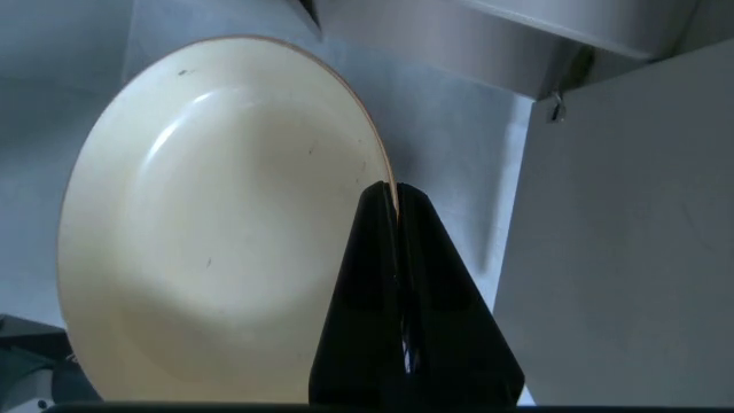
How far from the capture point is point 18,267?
28.37 inches

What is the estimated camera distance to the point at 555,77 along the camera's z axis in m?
0.540

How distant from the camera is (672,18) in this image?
285 mm

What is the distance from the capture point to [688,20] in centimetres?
28.4

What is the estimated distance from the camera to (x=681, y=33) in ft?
0.942

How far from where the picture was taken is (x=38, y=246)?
2.424 feet
